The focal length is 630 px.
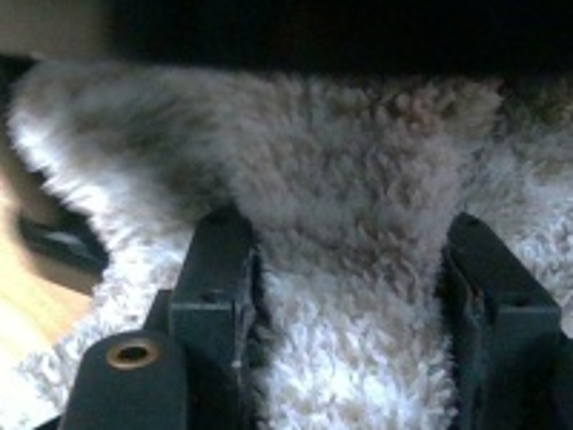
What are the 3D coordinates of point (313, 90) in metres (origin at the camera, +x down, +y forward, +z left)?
(-0.018, 0.090, -0.004)

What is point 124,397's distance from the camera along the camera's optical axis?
0.063 metres

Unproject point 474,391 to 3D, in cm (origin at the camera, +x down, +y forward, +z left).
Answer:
(2.2, 7.7, -2.3)

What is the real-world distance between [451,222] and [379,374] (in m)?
0.027

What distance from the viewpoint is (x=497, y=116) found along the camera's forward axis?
100mm

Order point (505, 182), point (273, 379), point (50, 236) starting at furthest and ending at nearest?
point (50, 236) > point (505, 182) > point (273, 379)

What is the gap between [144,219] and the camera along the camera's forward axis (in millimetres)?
102

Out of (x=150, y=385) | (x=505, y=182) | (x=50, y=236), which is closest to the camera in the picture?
(x=150, y=385)

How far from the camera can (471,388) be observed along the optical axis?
3.09 inches

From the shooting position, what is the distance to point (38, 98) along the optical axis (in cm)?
9.4

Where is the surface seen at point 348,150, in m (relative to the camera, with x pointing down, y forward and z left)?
(-0.009, 0.091, -0.009)

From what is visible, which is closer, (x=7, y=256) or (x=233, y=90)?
(x=233, y=90)

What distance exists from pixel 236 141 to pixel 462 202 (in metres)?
0.038

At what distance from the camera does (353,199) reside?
9.2 centimetres

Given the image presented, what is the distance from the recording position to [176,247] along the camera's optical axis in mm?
102

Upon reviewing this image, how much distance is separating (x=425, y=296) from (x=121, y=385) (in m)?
0.045

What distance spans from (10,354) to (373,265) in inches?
3.24

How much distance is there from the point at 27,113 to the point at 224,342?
48 millimetres

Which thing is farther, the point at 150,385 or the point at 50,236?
the point at 50,236

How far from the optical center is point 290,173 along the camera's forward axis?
0.093m

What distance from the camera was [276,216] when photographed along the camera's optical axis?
94mm

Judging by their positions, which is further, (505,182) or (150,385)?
(505,182)

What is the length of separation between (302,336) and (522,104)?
0.053 metres
